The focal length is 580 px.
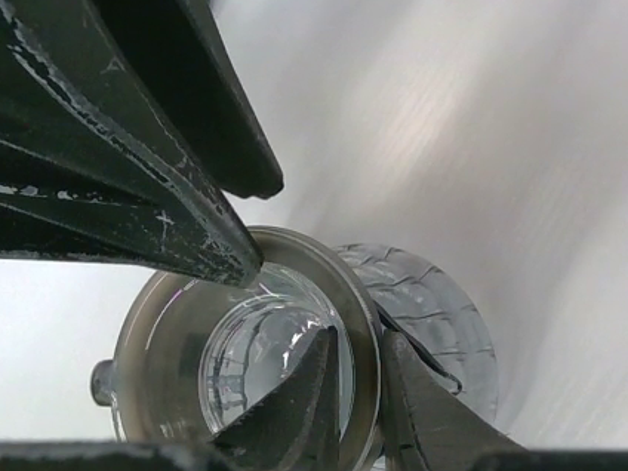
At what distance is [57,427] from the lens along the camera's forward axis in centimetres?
30.0

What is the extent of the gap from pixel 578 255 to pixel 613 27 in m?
0.093

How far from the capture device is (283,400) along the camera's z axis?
0.097 metres

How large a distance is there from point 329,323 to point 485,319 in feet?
0.294

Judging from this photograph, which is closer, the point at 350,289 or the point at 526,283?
the point at 350,289

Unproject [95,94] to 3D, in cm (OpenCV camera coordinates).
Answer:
(-3.6, -2.3, 10.2)

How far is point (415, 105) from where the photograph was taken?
0.834ft

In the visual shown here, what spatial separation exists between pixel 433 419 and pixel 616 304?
14.5 centimetres

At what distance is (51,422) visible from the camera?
0.995 feet

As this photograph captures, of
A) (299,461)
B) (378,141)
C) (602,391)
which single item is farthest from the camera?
(378,141)

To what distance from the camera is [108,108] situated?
10.5cm

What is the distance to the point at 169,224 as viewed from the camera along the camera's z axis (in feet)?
0.431

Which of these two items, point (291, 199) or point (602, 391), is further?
point (291, 199)

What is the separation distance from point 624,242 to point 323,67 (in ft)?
0.514

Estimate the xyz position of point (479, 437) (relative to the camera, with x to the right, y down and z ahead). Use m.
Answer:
(0.023, 0.028, 0.078)

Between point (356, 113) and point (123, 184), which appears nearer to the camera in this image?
point (123, 184)

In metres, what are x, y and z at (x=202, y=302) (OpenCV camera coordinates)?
(-0.032, 0.020, 0.170)

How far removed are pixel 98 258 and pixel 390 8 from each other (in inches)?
7.60

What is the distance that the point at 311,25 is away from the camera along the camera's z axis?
290mm

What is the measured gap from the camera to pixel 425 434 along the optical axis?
3.15 inches

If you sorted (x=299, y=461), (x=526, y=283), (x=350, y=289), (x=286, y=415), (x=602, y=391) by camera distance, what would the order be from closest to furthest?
(x=299, y=461) → (x=286, y=415) → (x=350, y=289) → (x=602, y=391) → (x=526, y=283)

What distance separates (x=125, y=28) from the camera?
0.445ft

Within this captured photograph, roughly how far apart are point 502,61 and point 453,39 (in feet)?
0.083
